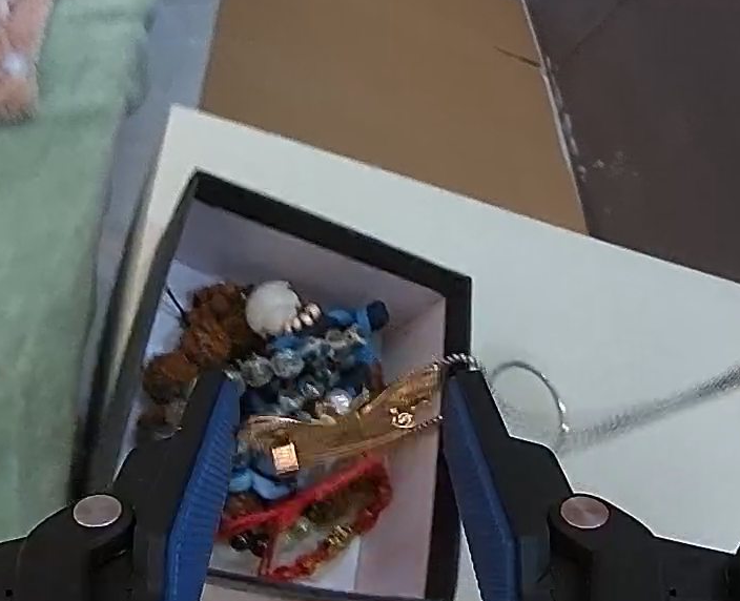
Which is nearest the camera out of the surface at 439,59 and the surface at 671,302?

surface at 671,302

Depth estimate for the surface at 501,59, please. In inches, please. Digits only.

47.4

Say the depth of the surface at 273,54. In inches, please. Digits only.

36.5

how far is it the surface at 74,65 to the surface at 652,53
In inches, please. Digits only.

40.5

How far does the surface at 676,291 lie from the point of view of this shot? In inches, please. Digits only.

15.5

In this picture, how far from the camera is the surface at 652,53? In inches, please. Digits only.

39.4

